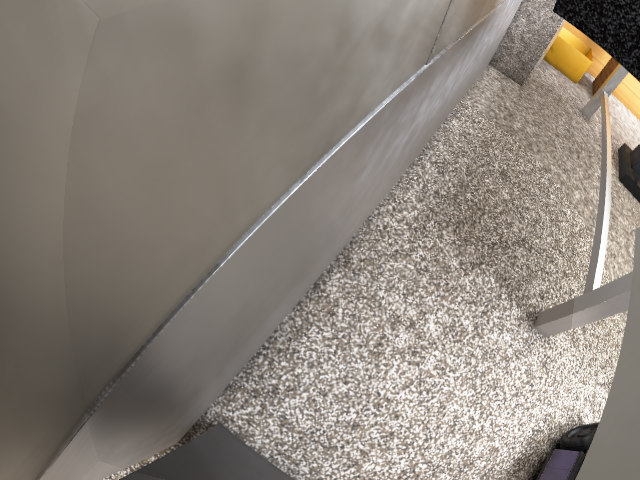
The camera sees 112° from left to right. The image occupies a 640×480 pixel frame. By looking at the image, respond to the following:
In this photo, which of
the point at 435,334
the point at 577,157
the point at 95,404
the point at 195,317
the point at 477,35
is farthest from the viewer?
the point at 577,157

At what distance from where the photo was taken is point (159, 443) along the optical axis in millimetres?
472

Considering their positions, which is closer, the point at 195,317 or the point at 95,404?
the point at 95,404

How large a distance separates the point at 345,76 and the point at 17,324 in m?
0.272

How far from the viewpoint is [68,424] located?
0.178 metres

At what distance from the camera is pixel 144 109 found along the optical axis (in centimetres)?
10.9

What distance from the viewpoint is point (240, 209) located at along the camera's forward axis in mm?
241

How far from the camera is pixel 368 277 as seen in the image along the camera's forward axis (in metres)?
0.858

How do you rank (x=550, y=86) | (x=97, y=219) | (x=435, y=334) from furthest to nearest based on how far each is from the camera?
1. (x=550, y=86)
2. (x=435, y=334)
3. (x=97, y=219)

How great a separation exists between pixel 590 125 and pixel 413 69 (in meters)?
1.803

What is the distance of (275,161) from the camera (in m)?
0.240

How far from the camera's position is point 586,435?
60.2cm

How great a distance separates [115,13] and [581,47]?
2.784 metres

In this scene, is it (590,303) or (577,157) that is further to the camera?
(577,157)

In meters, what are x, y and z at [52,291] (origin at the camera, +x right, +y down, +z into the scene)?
(-0.124, 0.024, 0.115)

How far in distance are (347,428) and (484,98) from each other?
141.1 cm

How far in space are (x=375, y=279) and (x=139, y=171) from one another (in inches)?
30.53

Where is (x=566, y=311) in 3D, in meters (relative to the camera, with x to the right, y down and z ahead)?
(0.684, 0.198, 0.713)

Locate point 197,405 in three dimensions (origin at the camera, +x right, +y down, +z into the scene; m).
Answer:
(-0.238, 0.322, 0.549)

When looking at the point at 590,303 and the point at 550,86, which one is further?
the point at 550,86

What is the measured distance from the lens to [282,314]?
718 millimetres

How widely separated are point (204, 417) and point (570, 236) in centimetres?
135.1

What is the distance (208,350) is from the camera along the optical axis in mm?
384
